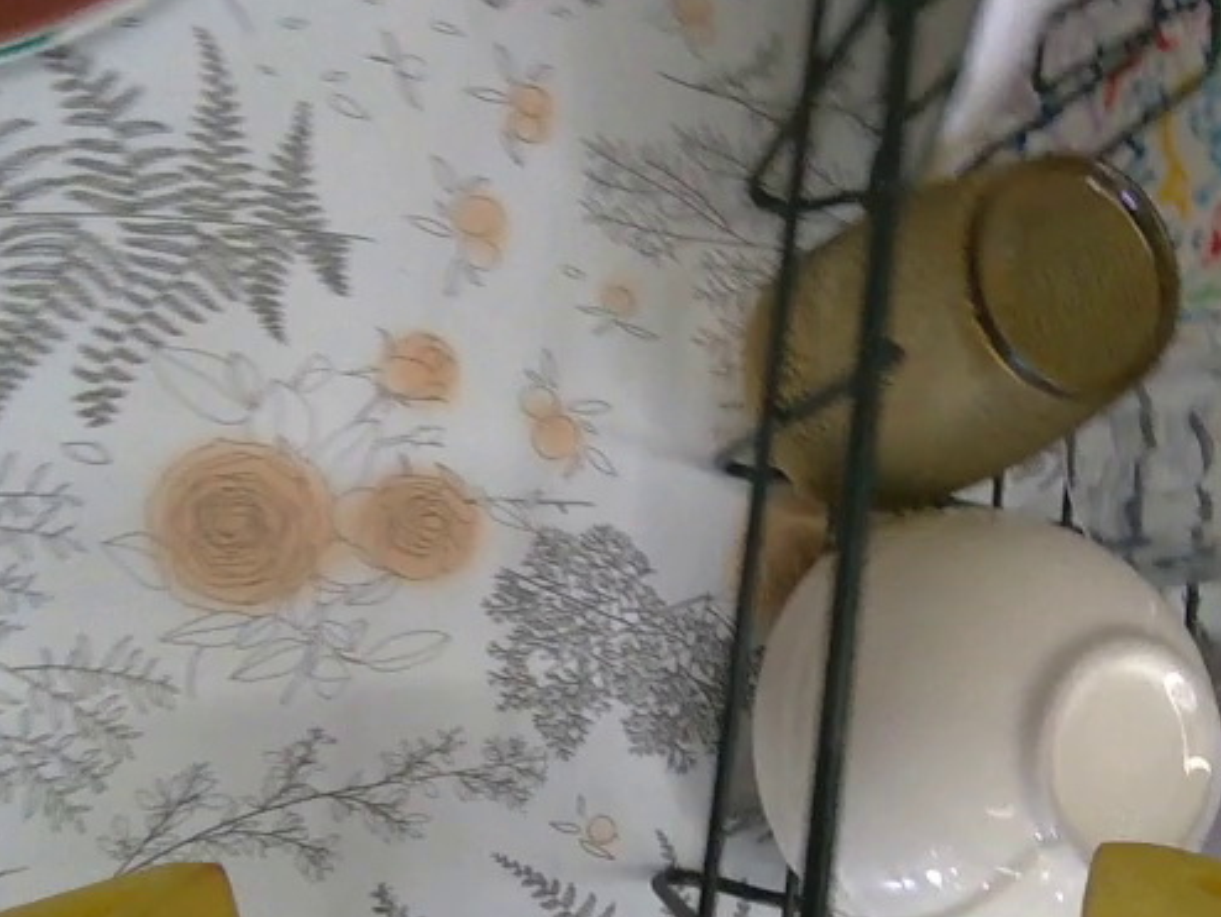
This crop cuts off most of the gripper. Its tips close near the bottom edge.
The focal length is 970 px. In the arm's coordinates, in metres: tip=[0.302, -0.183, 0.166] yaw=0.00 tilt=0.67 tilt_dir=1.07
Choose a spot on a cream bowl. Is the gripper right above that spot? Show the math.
Cream bowl: at (987, 732)
Going straight down, the gripper lands at: (430, 764)
Offset right in the image ≈ 0.099 m
Offset up in the image ≈ 0.009 m
Image right, in the arm's axes = (cos(yaw), sin(yaw)) = (cos(0.00), sin(0.00)) = (1.000, 0.000)
Image up, in the arm's axes = (-sin(yaw), cos(yaw)) = (0.000, 1.000)
Move = offset right × image right + offset up × image up = 0.099 × (1.000, 0.000) + 0.009 × (0.000, 1.000) = (0.099, 0.009) m
Goal = tip + move = (0.302, -0.183) + (0.099, 0.009) = (0.401, -0.174) m
Distance to move = √(0.099² + 0.009²) = 0.099 m
Lined up (within 0.02 m)? 0.099 ≥ 0.02, so no
